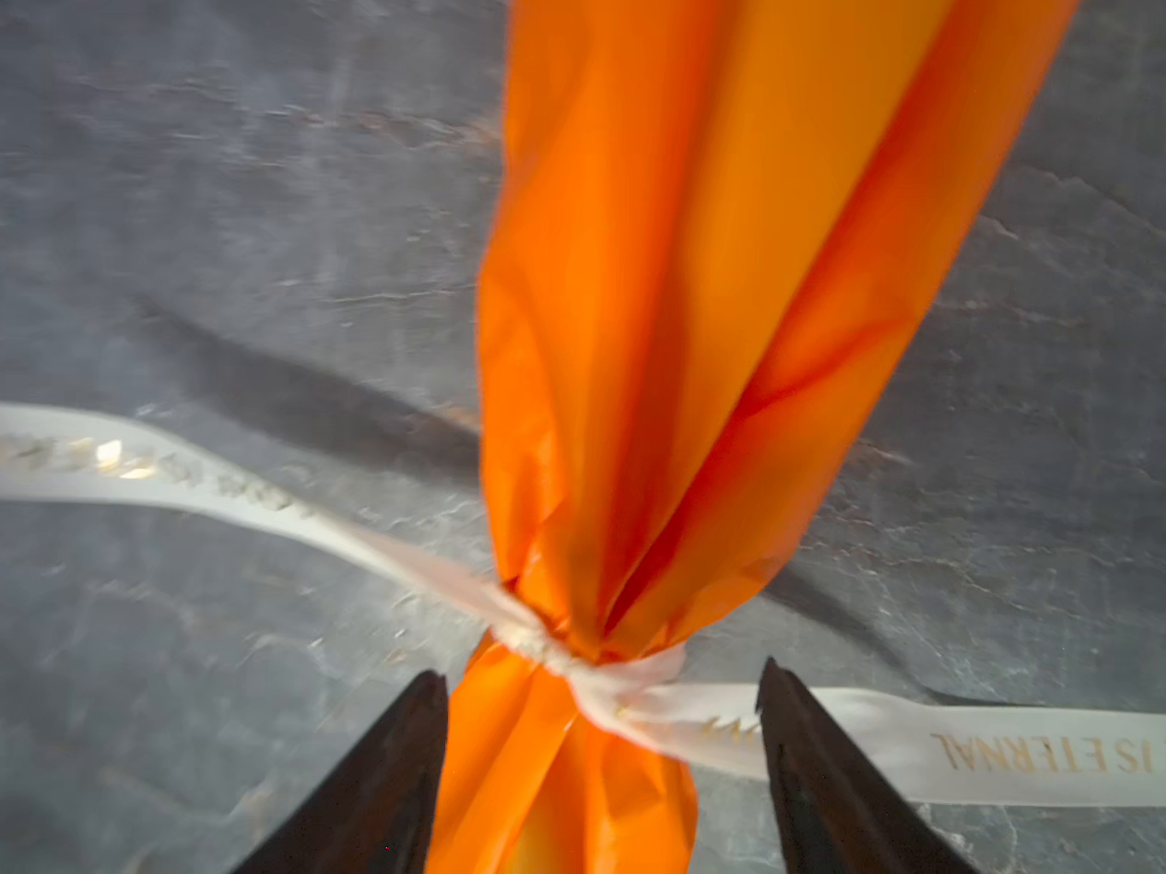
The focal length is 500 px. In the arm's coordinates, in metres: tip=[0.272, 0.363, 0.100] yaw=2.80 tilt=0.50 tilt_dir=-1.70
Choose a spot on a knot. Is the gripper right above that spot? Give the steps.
Knot: pixel (570, 666)
Going straight down, the gripper lands at: (610, 637)
Gap right in the picture ≈ -0.011 m
Gap up in the picture ≈ -0.008 m
Picture right, in the arm's axes = (cos(yaw), sin(yaw)) = (cos(2.80), sin(2.80)) = (-0.942, 0.335)
Picture up, in the arm's axes = (-sin(yaw), cos(yaw)) = (-0.335, -0.942)
Move = gap right × picture right + gap up × picture up = -0.011 × (-0.942, 0.335) + (-0.008) × (-0.335, -0.942) = (0.013, 0.004) m
New position = tip + move = (0.272, 0.363) + (0.013, 0.004) = (0.285, 0.367) m
Distance to move = √(0.013² + 0.004²) = 0.014 m
Lined up (within 0.02 m)? 0.014 < 0.02, so yes
